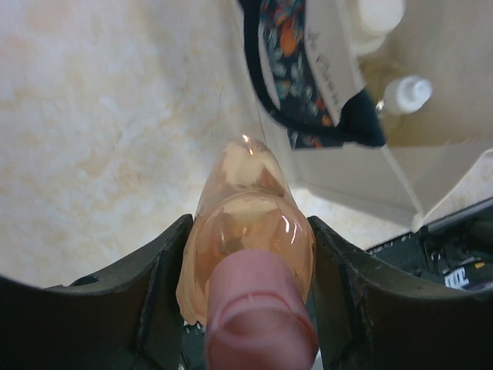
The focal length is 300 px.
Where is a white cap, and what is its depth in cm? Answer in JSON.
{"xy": [406, 94], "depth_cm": 25.4}
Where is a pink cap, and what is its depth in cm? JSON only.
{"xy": [260, 329], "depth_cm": 7.7}
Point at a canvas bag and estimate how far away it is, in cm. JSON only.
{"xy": [396, 181], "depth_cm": 19.1}
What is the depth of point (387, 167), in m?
0.195
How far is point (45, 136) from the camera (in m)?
0.354
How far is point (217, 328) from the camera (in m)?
0.078
